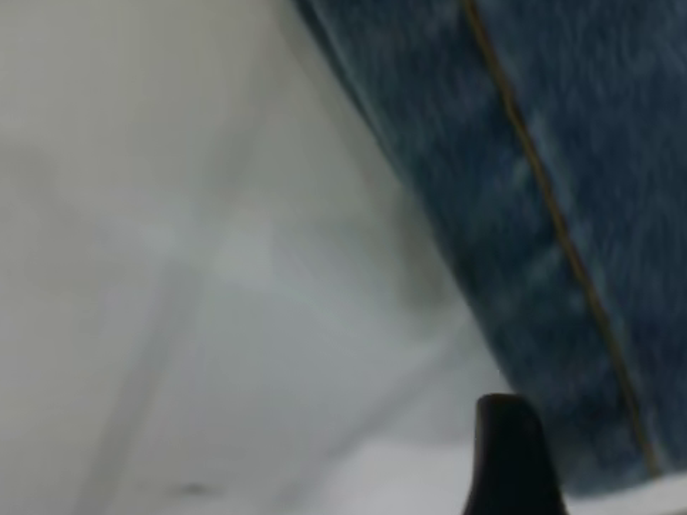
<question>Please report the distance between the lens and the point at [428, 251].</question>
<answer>Approximately 0.129 meters.</answer>
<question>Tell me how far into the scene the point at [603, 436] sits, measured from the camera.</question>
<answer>Approximately 0.142 meters.</answer>
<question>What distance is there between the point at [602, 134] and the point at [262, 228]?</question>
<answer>Somewhere around 0.048 meters.</answer>
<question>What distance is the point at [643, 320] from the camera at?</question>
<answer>Roughly 0.132 meters from the viewpoint.</answer>
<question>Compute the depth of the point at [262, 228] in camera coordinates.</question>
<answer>Roughly 0.123 meters.</answer>
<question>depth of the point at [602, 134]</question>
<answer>0.117 meters or so.</answer>
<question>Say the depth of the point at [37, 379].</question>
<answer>Maybe 0.129 meters.</answer>
